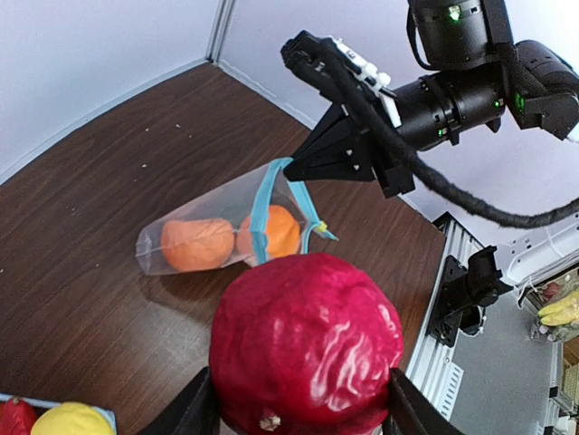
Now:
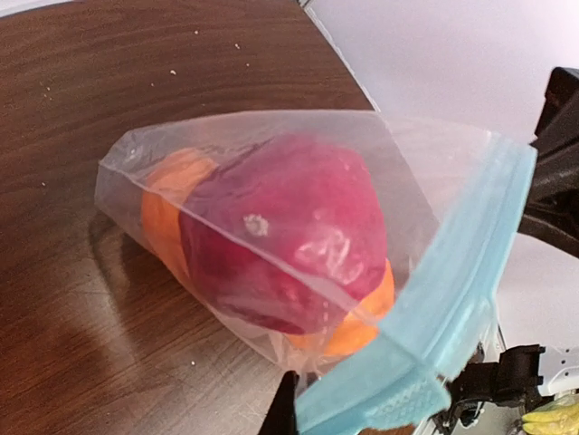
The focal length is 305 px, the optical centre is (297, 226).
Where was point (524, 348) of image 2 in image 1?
[479, 253]
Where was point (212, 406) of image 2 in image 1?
hidden
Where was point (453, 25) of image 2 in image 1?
[327, 29]
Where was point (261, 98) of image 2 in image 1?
[207, 156]
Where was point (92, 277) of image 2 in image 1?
[147, 303]
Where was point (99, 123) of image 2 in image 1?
[114, 217]
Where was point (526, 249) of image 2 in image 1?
[466, 172]
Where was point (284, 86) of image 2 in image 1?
[221, 139]
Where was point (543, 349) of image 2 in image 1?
[495, 248]
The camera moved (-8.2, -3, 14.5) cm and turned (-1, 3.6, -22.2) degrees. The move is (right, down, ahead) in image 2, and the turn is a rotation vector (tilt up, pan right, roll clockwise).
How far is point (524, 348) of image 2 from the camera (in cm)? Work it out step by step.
Same point in image 1: (479, 253)
Lens distortion: too large to triangulate
Depth ≈ 33.4 cm
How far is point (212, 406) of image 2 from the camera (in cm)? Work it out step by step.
Same point in image 1: hidden, so can't triangulate
Depth ≈ 21.6 cm
